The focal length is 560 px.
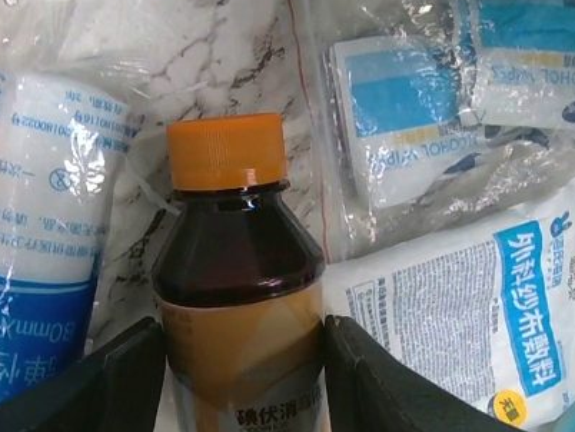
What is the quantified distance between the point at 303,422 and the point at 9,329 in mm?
73

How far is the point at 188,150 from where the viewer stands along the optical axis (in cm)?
12.8

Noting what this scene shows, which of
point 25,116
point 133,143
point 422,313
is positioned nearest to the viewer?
point 25,116

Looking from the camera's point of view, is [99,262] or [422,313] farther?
[422,313]

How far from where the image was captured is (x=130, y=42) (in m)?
0.149

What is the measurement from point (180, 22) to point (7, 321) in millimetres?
88

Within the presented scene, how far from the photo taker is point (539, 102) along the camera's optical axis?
176 millimetres

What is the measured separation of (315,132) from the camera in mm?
173

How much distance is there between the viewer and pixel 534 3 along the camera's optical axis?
6.96 inches

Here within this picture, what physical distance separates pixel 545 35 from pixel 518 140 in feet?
0.106

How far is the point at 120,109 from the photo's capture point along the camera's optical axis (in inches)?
4.96

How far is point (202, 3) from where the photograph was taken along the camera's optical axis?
15.4 centimetres

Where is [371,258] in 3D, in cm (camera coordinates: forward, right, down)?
(16.8, 2.5, 1.3)

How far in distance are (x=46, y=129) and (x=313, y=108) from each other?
0.266ft

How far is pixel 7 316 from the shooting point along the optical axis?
0.386 ft

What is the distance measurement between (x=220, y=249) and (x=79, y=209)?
0.106 ft

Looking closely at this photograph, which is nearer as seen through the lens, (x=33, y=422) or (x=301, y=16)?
(x=33, y=422)

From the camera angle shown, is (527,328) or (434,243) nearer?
(434,243)

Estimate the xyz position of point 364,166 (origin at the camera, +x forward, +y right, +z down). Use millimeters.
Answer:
(172, 23, -15)

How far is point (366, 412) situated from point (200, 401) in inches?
2.26

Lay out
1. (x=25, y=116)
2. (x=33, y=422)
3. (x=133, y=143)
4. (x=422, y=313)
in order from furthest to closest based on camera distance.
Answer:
(x=422, y=313) > (x=133, y=143) > (x=25, y=116) > (x=33, y=422)

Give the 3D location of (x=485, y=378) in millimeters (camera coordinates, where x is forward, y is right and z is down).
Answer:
(192, 68, 56)

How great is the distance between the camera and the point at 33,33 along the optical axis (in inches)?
5.53
